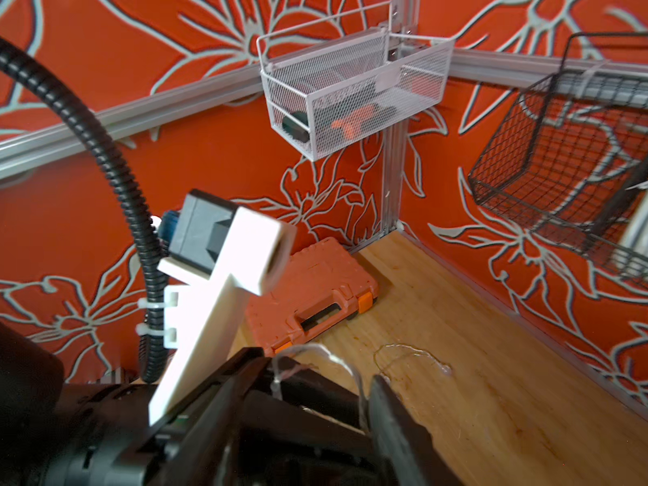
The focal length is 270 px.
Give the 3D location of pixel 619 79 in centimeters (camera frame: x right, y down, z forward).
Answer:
(31.1, -16.1, 30.6)

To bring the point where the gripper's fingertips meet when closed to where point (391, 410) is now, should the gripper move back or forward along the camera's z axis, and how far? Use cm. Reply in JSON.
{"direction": "back", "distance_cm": 1.7}

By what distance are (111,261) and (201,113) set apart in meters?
0.28

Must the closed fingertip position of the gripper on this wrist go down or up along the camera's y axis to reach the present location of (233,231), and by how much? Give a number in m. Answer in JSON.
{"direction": "up", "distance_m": 0.053}

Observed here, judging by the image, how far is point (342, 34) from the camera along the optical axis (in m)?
0.46

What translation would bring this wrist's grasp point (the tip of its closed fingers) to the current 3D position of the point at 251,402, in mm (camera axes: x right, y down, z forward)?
(-23, 9, 10)

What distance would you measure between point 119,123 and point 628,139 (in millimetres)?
633

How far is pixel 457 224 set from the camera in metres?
0.61

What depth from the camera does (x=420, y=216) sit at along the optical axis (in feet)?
2.29

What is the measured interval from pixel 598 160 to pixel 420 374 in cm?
38.7

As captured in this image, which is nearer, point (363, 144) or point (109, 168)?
point (109, 168)

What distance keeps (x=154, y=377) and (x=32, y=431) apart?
0.04 m

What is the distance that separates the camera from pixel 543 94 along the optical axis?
0.39 m

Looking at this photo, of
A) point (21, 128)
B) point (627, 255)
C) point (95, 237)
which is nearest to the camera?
point (627, 255)

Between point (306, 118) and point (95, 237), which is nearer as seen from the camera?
point (306, 118)

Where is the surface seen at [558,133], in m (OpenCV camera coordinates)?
(0.324, -0.143, 0.398)

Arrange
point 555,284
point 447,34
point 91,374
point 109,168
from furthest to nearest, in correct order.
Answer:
point 91,374, point 555,284, point 447,34, point 109,168

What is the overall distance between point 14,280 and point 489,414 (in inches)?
29.48

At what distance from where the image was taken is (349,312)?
0.55 m

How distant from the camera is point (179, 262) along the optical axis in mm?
114

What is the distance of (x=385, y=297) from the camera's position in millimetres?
613

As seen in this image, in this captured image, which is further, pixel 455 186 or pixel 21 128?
pixel 455 186

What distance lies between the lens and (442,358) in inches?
20.22

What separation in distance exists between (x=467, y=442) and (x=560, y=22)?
0.54 meters

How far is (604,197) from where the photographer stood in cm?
39.0

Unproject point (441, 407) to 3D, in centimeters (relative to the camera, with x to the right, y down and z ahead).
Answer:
(18.7, 24.7, 46.0)

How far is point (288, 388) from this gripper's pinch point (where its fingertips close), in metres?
0.05
